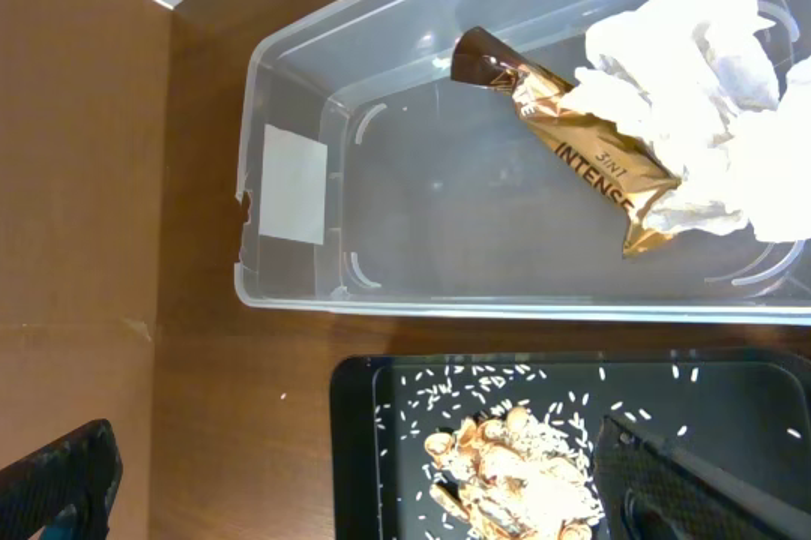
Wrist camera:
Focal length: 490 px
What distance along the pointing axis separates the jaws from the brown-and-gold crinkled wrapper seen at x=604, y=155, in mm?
189 mm
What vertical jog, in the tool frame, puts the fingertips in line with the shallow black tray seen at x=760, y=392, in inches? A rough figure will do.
3 in down
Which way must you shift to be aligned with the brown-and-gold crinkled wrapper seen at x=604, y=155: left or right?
right
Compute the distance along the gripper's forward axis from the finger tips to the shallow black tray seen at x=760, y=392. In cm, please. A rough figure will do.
11 cm
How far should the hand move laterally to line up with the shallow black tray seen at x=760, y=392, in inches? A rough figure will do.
8 in right
